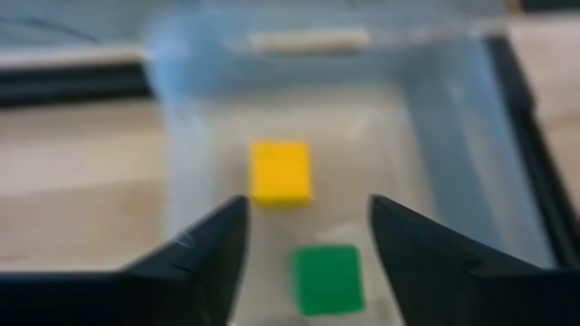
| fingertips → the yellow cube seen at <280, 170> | 53 millimetres |
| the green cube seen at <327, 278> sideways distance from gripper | 9 millimetres to the right |
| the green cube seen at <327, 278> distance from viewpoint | 149 millimetres |
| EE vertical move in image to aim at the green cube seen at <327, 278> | Down |
